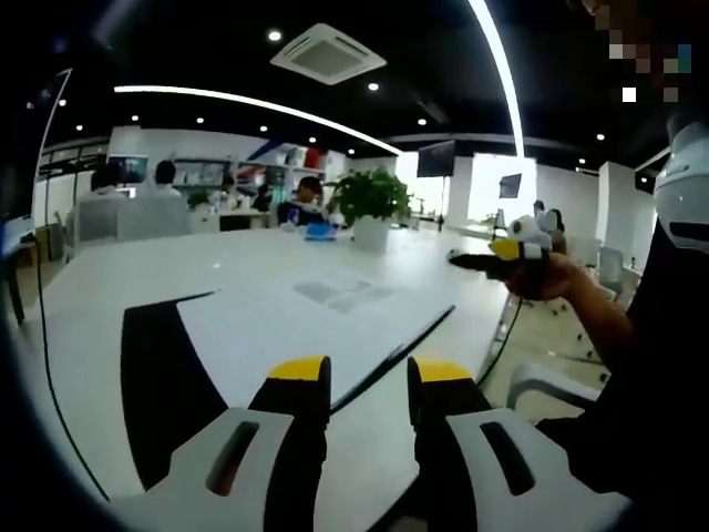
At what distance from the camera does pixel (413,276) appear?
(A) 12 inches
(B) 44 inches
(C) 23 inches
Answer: C
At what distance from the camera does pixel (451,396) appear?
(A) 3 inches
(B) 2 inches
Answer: A
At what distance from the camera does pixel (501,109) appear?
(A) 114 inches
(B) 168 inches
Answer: A
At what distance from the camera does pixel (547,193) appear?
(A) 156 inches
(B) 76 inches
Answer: A
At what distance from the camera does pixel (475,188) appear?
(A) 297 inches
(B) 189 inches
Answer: B
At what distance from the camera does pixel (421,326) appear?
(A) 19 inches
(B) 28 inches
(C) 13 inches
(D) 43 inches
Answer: C
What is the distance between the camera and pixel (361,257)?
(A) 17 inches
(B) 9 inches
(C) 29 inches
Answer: C
